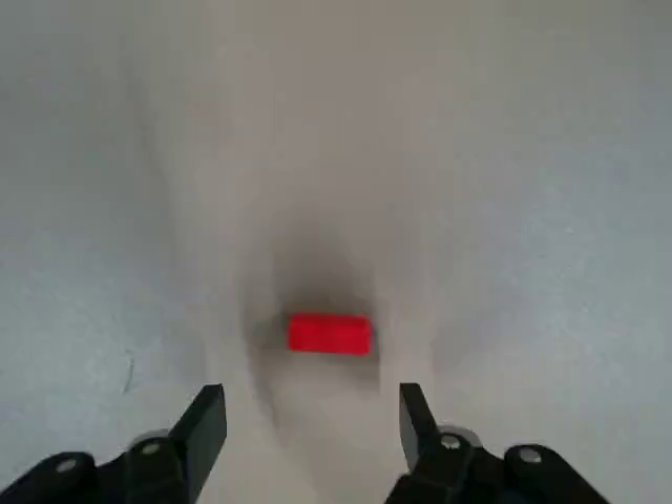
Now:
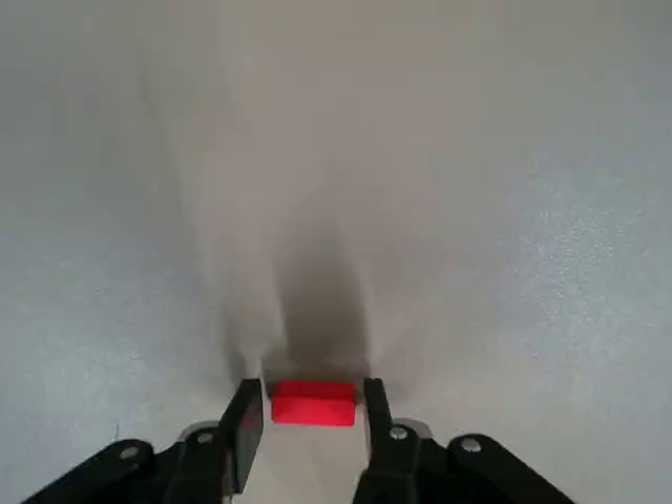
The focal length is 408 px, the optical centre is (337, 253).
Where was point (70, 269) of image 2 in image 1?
[92, 198]
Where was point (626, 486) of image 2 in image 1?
[628, 423]
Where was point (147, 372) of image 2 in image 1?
[164, 304]
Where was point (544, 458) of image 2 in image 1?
[551, 395]
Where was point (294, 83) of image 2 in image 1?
[318, 16]
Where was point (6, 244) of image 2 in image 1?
[30, 171]
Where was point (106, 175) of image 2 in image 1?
[132, 104]
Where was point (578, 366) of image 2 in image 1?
[584, 302]
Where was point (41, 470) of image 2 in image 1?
[55, 404]
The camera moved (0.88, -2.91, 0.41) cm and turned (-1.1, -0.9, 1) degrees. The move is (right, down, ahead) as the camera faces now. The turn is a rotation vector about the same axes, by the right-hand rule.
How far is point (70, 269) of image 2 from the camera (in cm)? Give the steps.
Same point in image 1: (92, 198)
Lens distortion: small
Corrected for the turn = (92, 198) rotated by (1.1, 0.9, -1) degrees = (99, 195)
Shift in y = 195 - 269 = -74 px
Pixels from centre = 195 - 253 = -58 px
Depth = (focal length * move down - pixels from centre * move ahead) / shift = (408 * (-2.91) - (-58) * 0.41) / (-74) = (-1187.28 - (-23.78)) / (-74) = -1163.5 / (-74) = 15.7 cm
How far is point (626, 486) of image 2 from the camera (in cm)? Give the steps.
Same point in image 1: (628, 423)
Lens distortion: small
Corrected for the turn = (628, 423) rotated by (1.1, 0.9, -1) degrees = (638, 411)
Shift in y = 411 - 486 = -75 px
Pixels from centre = 411 - 253 = 158 px
Depth = (focal length * move down - pixels from centre * move ahead) / shift = (408 * (-2.91) - 158 * 0.41) / (-75) = (-1187.28 - 64.78) / (-75) = -1252.06 / (-75) = 16.7 cm
